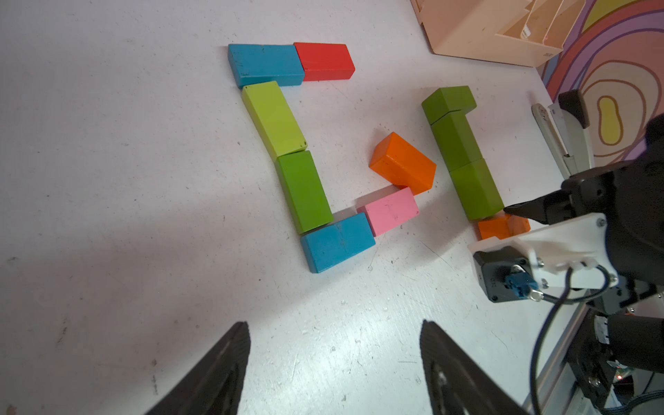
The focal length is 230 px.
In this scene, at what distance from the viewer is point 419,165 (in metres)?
0.23

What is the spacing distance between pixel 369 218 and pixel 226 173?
0.12 meters

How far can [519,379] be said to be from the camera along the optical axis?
0.845ft

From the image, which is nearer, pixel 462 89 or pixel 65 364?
pixel 65 364

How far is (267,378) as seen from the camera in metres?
0.16

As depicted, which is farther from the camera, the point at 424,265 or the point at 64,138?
the point at 424,265

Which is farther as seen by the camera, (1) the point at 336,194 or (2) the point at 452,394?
(1) the point at 336,194

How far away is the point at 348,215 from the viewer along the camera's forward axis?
21.6cm

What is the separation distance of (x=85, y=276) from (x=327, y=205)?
15.4 cm

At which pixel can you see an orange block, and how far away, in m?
(402, 164), 0.221 m

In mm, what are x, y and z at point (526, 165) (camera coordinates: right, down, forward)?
(314, -58, 376)

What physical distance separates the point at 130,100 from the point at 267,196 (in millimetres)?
112

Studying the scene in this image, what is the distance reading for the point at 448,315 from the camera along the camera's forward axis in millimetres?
237

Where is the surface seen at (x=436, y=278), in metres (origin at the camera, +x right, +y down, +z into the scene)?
(0.108, 0.072, 0.242)

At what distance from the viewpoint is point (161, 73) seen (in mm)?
176

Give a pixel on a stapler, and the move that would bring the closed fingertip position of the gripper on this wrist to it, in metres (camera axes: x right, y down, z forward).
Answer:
[560, 126], offset (0.402, -0.179, 0.314)

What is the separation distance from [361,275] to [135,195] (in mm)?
177

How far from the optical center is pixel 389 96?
10.96 inches

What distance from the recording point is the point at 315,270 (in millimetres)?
179
